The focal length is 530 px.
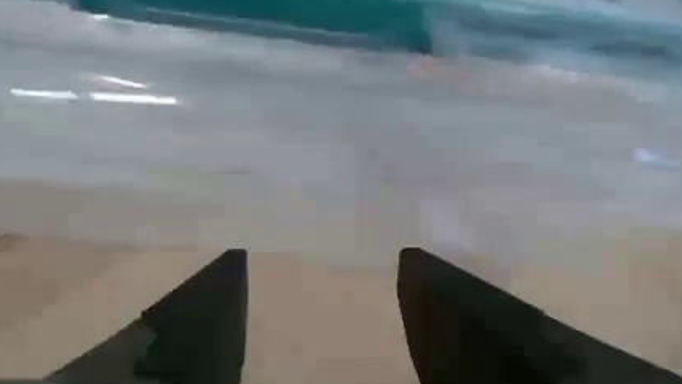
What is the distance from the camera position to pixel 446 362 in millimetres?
87

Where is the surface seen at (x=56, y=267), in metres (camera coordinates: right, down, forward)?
(-0.090, 0.024, 0.158)

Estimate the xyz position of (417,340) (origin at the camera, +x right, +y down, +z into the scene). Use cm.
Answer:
(1.3, 2.7, 9.8)

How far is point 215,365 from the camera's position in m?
0.07

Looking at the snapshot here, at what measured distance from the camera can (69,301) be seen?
15.1cm

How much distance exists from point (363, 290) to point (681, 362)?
111mm

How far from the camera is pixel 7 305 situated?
0.14m

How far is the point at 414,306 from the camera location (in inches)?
3.90

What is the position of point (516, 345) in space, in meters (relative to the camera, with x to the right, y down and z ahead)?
(0.022, 0.019, 0.069)

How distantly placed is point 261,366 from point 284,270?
39 mm

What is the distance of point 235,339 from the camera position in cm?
8.6

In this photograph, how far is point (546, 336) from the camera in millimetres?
72

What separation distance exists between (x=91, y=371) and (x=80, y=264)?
4.72 inches

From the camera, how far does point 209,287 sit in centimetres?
8.3

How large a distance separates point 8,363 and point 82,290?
3.0cm

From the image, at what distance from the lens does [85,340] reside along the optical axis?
0.14 metres
